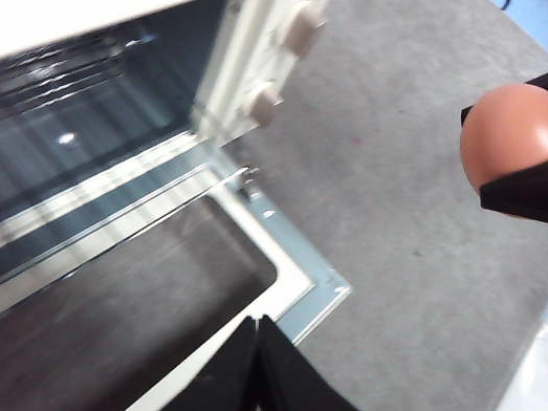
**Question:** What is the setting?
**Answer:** A toy-like or small oven with its door open sits above a grey surface.

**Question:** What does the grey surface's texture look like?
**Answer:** It looks mottled, with faint lighter and darker specks.

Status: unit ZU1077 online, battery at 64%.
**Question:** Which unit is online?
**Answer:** ZU1077

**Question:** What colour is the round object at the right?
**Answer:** Orange-pink

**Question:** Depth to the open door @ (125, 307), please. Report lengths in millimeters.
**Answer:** 337

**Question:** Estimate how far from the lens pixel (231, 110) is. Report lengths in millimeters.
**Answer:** 374

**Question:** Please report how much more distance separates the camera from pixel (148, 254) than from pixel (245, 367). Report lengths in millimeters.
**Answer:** 270

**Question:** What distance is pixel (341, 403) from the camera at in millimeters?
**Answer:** 78

